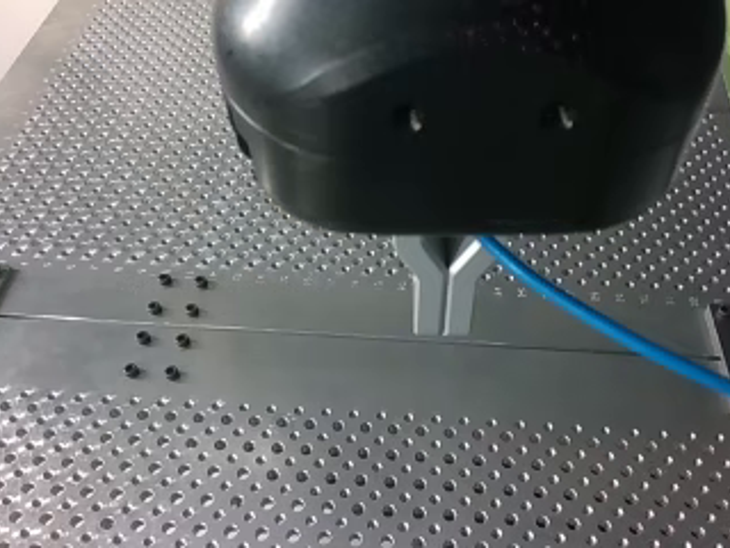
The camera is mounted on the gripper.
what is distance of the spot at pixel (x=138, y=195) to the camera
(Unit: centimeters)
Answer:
65.6cm
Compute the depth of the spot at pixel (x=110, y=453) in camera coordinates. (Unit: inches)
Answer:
19.0in
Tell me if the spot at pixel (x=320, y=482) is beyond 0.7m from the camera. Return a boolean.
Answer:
false
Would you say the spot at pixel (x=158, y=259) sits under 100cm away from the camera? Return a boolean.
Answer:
true
